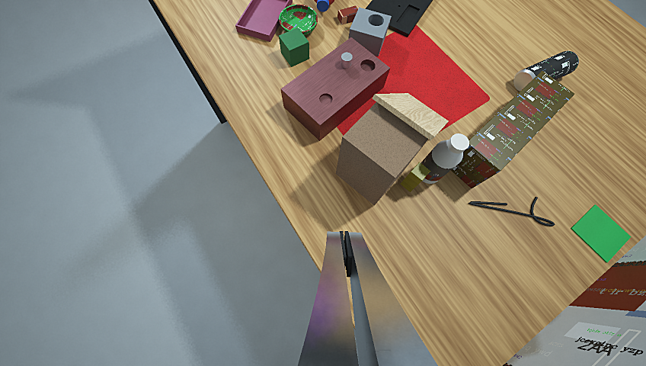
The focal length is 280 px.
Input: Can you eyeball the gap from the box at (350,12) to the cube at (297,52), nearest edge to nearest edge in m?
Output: roughly 0.126 meters
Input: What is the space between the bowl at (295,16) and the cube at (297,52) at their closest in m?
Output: roughly 0.011 meters
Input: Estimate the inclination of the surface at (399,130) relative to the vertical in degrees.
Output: roughly 90 degrees
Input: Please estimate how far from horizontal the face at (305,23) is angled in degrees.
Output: roughly 0 degrees
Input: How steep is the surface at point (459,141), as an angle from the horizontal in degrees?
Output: roughly 0 degrees
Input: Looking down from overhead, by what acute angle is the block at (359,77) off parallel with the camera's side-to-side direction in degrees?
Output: roughly 44 degrees
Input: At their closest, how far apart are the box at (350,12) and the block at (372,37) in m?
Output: roughly 0.017 meters
